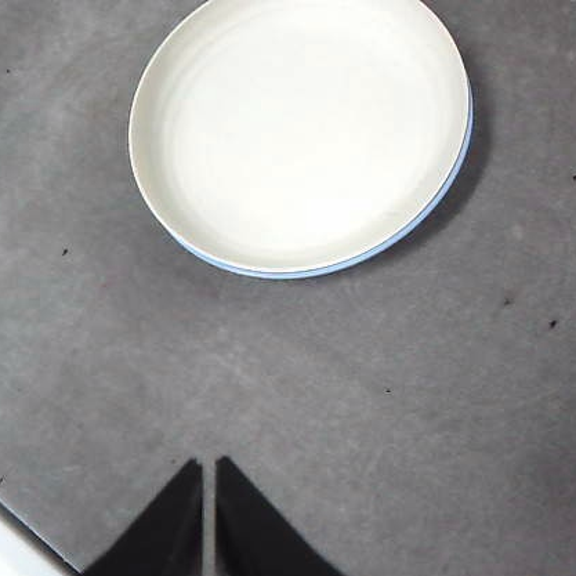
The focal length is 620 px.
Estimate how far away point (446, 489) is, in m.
0.314
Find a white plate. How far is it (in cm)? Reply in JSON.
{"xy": [300, 127], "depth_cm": 40.1}
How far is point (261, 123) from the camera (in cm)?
41.0
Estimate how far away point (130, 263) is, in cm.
41.2
